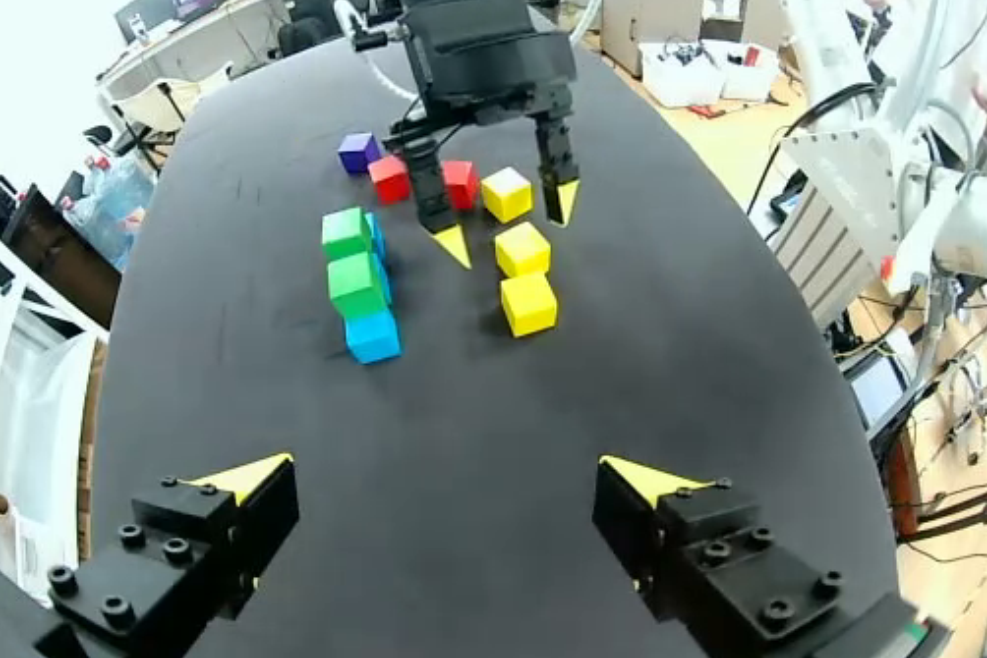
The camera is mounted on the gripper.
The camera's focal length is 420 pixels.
- How wide must the gripper open to fit around the yellow cube at (527, 297)? Give it in millimeters.
- about 34 millimeters
- From this photo, how wide is the green cube at (356, 293)? Give it in millimeters.
- about 32 millimeters
- Who's closer to the camera, the yellow cube at (527, 297) or the purple cube at (356, 150)?
- the yellow cube
- Along the viewing direction, how far away is the green cube at (356, 293)? Give it in millimeters.
- about 260 millimeters
